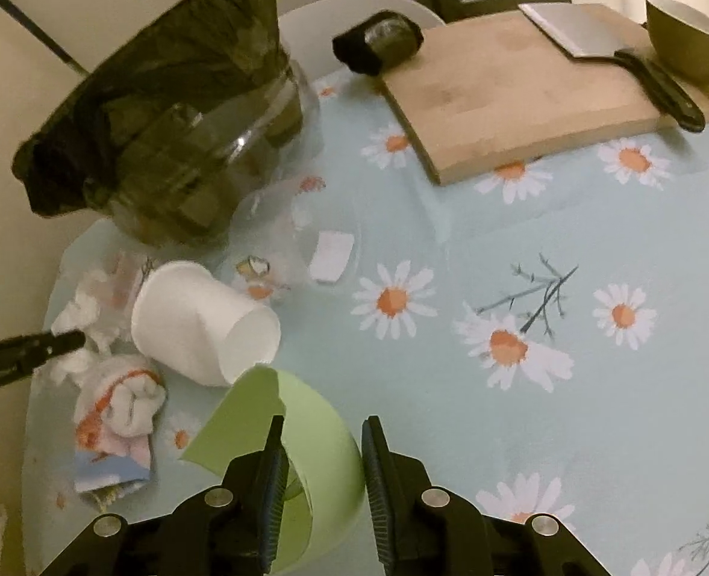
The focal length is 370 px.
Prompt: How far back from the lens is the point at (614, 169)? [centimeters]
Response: The camera is 21.2 cm from the point at (614, 169).

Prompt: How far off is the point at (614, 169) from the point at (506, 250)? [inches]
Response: That's roughly 4.6 in.

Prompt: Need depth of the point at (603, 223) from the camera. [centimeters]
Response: Its depth is about 19.8 cm.

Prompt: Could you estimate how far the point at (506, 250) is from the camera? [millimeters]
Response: That's 216 mm.

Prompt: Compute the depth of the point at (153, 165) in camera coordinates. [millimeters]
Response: About 214 mm from the camera.

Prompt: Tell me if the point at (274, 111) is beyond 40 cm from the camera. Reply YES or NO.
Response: NO

